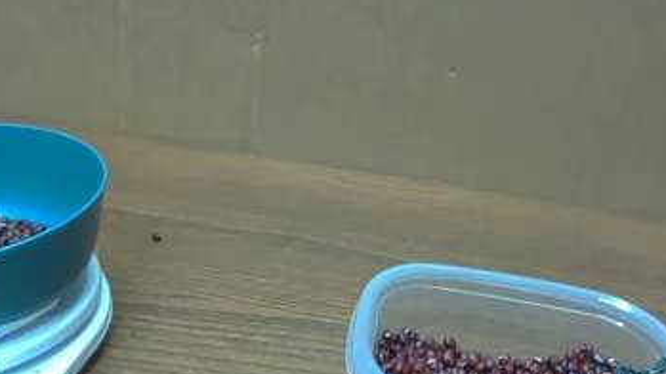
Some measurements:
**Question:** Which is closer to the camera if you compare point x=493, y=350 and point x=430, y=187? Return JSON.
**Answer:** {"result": "point x=493, y=350"}

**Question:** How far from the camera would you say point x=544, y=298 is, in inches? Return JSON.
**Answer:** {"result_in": 13.4}

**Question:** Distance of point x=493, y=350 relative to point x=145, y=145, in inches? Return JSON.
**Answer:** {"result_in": 16.9}

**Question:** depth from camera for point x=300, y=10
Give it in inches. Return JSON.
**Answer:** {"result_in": 23.1}

